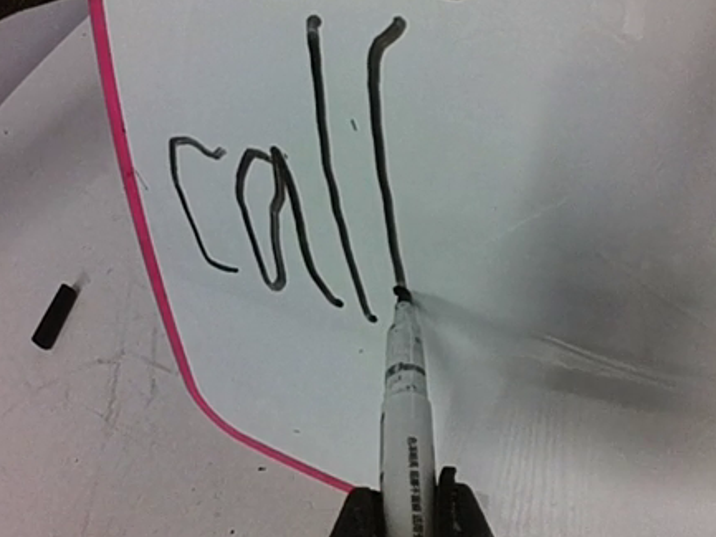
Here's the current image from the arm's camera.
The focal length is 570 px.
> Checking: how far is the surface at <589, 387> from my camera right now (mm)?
It's roughly 128 mm from the lens.
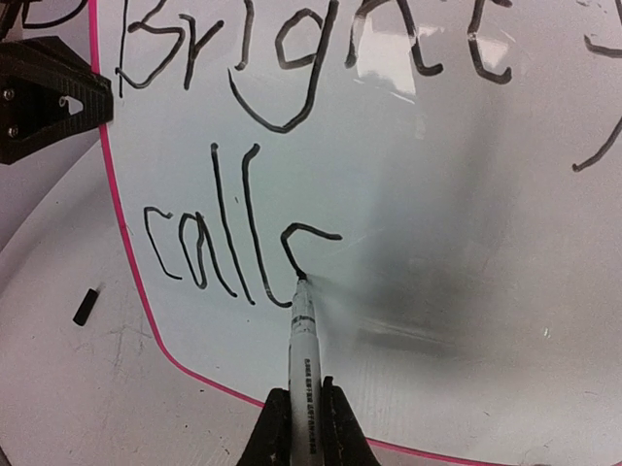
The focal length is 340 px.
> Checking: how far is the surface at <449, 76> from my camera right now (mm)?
It's roughly 85 mm from the lens.
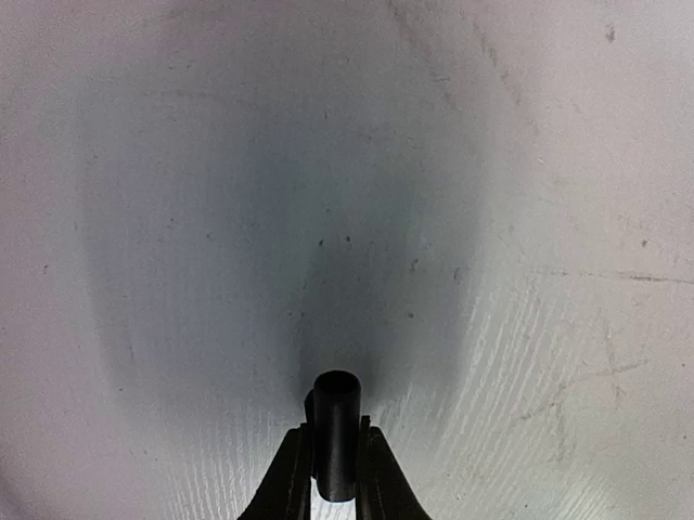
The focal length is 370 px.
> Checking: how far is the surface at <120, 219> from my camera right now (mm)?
It's roughly 89 mm from the lens.
